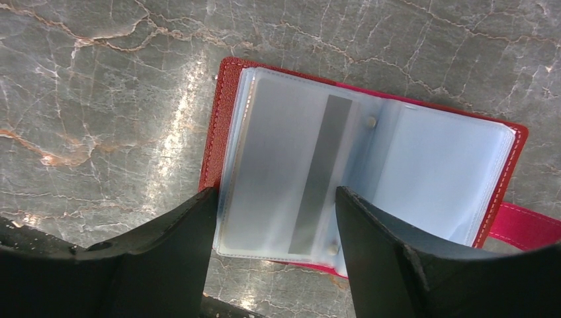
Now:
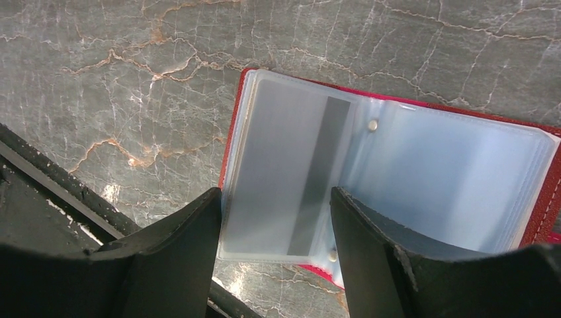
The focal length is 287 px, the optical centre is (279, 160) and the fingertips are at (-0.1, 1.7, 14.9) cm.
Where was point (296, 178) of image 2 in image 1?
[297, 177]
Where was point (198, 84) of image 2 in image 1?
[155, 57]
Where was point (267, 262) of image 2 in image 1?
[266, 259]
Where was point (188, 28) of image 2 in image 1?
out of view
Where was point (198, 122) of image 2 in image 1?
[157, 106]
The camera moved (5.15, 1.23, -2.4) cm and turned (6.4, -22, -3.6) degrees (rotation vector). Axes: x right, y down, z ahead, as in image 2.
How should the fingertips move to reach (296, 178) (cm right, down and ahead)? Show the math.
Same point in image 1: (297, 177)
Lens distortion: small
With the camera's turn undone = (297, 177) rotated by (-6.4, 22, 3.6) degrees = (415, 219)
Parallax in x = 415 - 296 = 119 px
Pixels from centre = 415 - 279 = 136 px
Depth = (focal length * move right - pixels from centre * move ahead) / parallax = (287 * 5.15 - 136 * (-2.4)) / 119 = (1478.05 - (-326.4)) / 119 = 1804.45 / 119 = 15.2 cm
Right of the camera = (x - centre x) * depth / focal length = (296 - 279) * 15.2 / 287 = 0.9 cm
Down from the camera = (y - centre y) * depth / focal length = (178 - 160) * 15.2 / 287 = 1.0 cm
From the fingertips = (right, down, depth) - fingertips = (0.9, 1.0, 15.2) - (-0.1, 1.7, 14.9) = (1.0, -0.7, 0.3) cm
Between the fingers? maybe
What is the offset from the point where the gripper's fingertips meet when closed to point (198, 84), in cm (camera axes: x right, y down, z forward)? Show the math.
Same point in image 1: (155, 57)
Lens distortion: small
With the camera's turn undone = (155, 57) rotated by (-6.4, 22, 3.6) degrees = (279, 95)
Parallax in x = 279 - 198 = 81 px
Pixels from centre = 279 - 279 = 0 px
Depth = (focal length * move right - pixels from centre * move ahead) / parallax = (287 * 5.15 - 0 * (-2.4)) / 81 = (1478.05 - 0) / 81 = 1478.05 / 81 = 18.2 cm
Right of the camera = (x - centre x) * depth / focal length = (198 - 279) * 18.2 / 287 = -5.1 cm
Down from the camera = (y - centre y) * depth / focal length = (84 - 160) * 18.2 / 287 = -4.8 cm
From the fingertips = (right, down, depth) - fingertips = (-5.1, -4.8, 18.2) - (-0.1, 1.7, 14.9) = (-5.0, -6.5, 3.3) cm
Between the fingers? no
